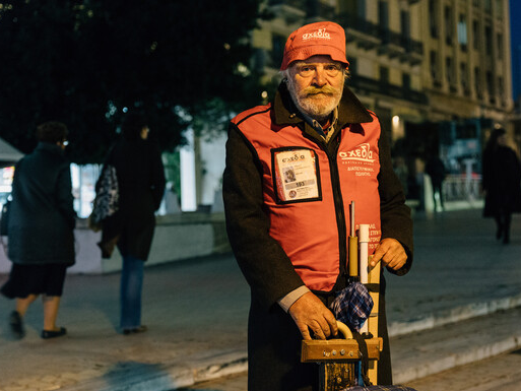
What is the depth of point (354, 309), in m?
2.459
